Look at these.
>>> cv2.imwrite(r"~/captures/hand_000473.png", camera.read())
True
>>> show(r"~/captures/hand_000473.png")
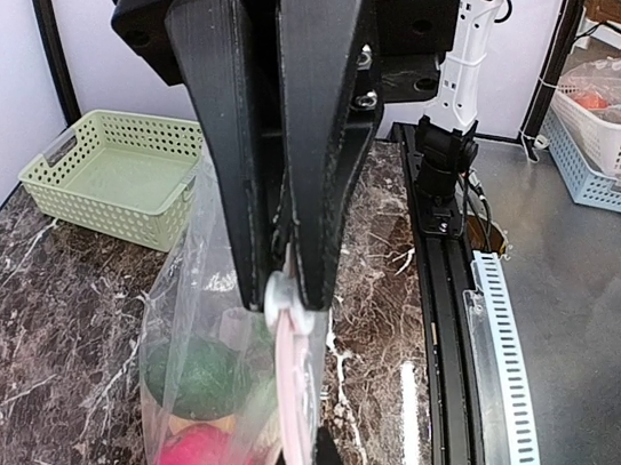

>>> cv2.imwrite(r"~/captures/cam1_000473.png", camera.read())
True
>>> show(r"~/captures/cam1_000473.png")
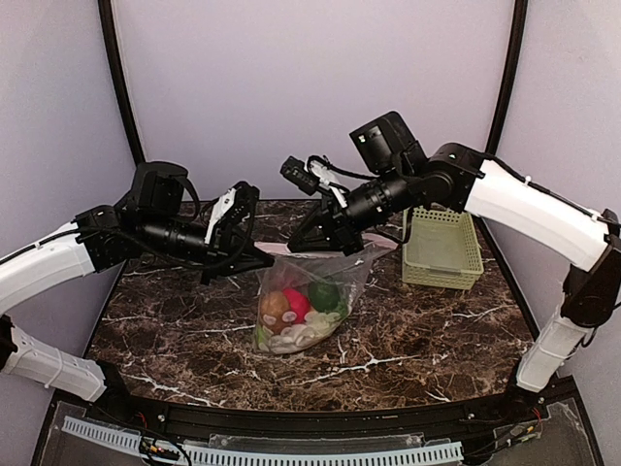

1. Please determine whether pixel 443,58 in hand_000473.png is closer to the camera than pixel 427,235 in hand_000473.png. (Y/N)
Y.
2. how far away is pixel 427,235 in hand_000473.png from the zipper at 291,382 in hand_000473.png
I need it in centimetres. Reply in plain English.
That's roughly 49.5 centimetres.
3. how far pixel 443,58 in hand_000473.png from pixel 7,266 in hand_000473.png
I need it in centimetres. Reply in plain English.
approx 62.3 centimetres
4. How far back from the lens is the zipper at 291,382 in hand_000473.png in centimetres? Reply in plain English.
8.1 centimetres, roughly.
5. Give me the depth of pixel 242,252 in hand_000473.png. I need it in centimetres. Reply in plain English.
Roughly 8.7 centimetres.
